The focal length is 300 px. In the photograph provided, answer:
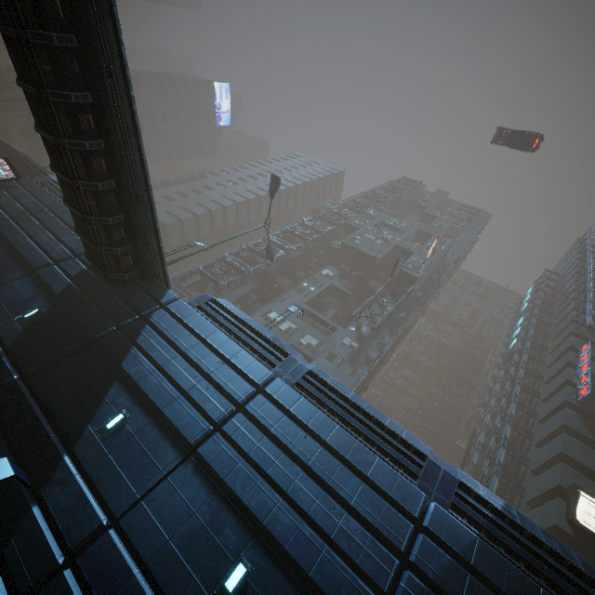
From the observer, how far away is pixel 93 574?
6.52 metres

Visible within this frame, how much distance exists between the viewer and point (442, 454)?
167 feet

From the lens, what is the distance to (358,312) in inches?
1298

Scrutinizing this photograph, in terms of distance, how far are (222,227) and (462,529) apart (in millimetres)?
55269

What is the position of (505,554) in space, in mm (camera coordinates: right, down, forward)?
(5620, 6953, 8047)

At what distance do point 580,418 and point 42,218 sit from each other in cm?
4221

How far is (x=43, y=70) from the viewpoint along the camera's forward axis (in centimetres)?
862

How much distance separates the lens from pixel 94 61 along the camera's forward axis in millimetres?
8836

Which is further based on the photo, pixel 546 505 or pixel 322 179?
pixel 322 179

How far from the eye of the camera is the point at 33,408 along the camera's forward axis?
356 inches

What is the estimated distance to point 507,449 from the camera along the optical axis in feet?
87.5

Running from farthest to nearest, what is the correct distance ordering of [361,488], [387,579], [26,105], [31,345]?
[26,105], [31,345], [361,488], [387,579]

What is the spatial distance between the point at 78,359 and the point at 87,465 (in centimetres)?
407

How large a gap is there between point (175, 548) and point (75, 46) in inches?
537

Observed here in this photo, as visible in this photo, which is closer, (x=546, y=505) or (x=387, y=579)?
(x=387, y=579)

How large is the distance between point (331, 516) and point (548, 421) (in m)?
29.6

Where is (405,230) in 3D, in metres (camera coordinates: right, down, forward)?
(17.79, -11.07, 48.88)

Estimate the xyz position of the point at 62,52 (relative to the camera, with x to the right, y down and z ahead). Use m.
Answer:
(-6.62, -6.91, 8.39)

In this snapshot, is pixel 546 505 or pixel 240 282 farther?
pixel 240 282

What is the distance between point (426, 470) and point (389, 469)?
4.88 feet

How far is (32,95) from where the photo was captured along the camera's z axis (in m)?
9.42

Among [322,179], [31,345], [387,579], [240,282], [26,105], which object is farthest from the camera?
[322,179]

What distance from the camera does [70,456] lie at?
8555mm
